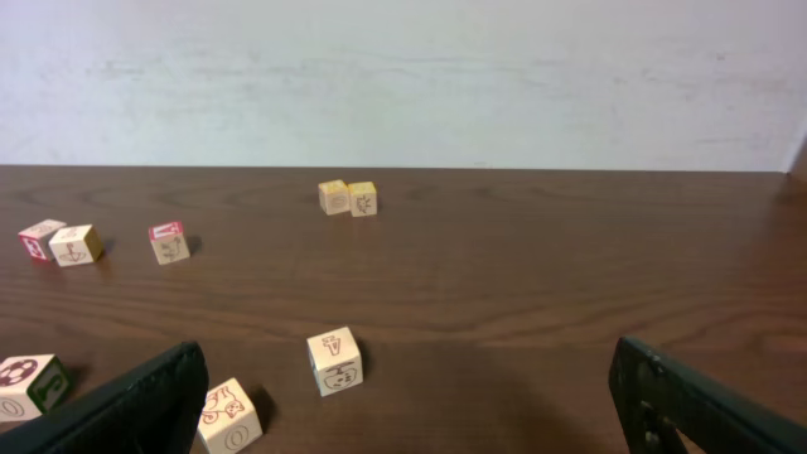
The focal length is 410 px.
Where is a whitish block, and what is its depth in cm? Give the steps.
Location: (334, 357)
Endpoints: (327, 333), (344, 387)
Apparent size = sqrt((344 - 327)^2 + (387 - 333)^2) = 57 px
Actual size ≈ 3.8 cm
Depth = focal length * actual size / apparent size = 410 * 3.8 / 57 = 27.3 cm
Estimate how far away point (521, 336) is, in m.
0.32
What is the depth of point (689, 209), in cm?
48.6
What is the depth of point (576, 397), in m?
0.28
